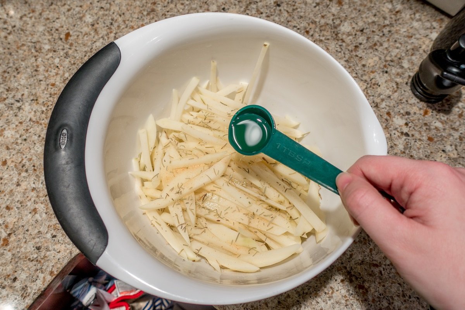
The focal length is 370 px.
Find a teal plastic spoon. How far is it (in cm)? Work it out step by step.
Pixel: (282, 148)
Opposite edges: (232, 120), (402, 212)
Size in pixels = √((402 − 232)² + (212 − 120)²) = 193 px
True size ≈ 14.6 cm
Depth = focal length × true size ÷ size in pixels = 370 × 14.6 ÷ 193 = 28.0 cm
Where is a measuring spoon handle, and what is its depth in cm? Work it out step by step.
Pixel: (302, 161)
Opposite edges: (269, 140), (338, 191)
Size in pixels = √((338 − 269)² + (191 − 140)²) = 86 px
True size ≈ 6.3 cm
Depth = focal length × true size ÷ size in pixels = 370 × 6.3 ÷ 86 = 27.1 cm
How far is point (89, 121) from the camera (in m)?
0.253
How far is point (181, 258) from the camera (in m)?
0.288
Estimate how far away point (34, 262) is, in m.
0.305
